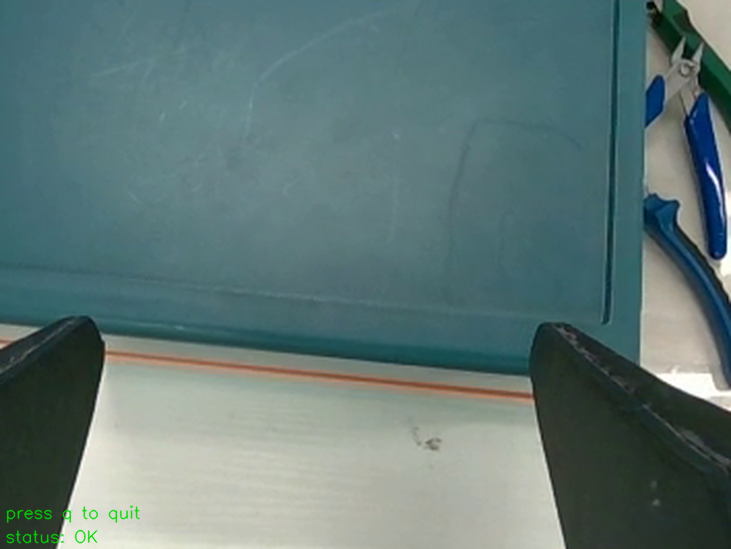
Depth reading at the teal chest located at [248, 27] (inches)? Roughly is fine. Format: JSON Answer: {"value_in": 9}
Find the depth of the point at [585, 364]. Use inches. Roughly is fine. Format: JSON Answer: {"value_in": 5}
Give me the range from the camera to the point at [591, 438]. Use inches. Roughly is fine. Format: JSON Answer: {"value_in": 5}
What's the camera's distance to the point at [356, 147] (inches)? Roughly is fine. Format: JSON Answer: {"value_in": 9}
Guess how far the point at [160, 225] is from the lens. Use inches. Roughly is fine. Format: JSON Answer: {"value_in": 9}
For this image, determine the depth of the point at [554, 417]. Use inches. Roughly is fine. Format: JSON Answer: {"value_in": 5}
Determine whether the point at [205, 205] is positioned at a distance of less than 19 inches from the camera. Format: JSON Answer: {"value": true}
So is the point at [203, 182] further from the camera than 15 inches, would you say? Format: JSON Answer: {"value": false}
